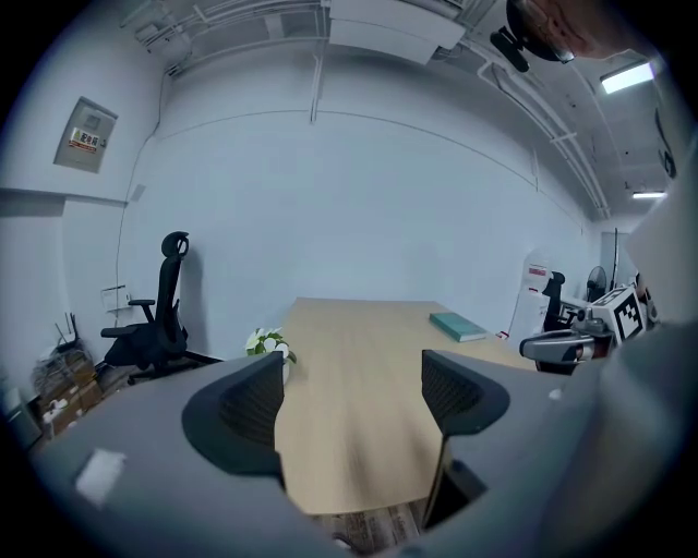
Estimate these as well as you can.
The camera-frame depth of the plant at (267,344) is 30.5 centimetres.
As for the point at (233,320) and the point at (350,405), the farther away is the point at (233,320).
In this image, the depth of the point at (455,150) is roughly 103.0 centimetres.
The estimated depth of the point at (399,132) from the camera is 96.3 centimetres.
